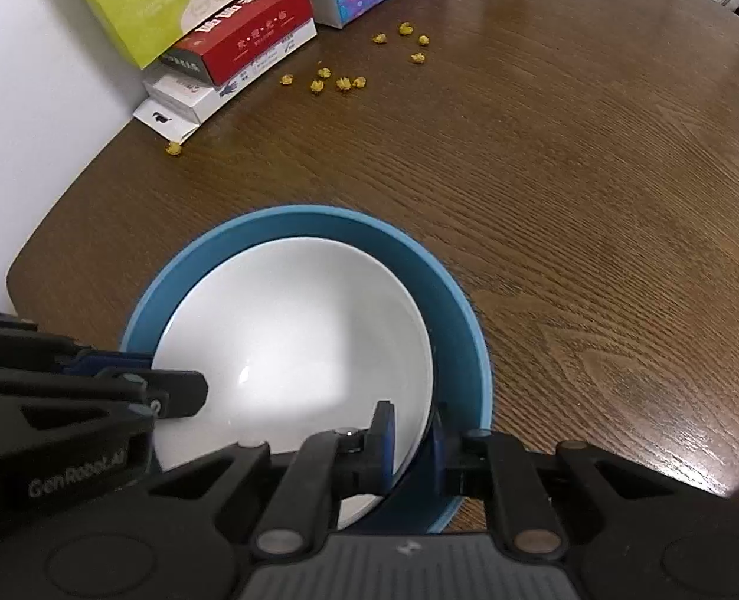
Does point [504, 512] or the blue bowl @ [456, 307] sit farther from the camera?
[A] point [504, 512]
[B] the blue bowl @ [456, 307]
B
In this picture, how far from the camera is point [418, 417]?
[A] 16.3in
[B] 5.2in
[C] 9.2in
B
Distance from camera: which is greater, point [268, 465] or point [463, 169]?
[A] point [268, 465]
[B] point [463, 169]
B
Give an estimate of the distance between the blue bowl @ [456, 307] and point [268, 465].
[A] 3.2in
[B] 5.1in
A
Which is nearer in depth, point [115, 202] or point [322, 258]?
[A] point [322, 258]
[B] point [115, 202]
A
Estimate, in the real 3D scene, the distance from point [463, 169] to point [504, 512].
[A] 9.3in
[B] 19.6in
A
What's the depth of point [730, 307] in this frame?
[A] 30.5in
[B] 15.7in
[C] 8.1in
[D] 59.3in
C
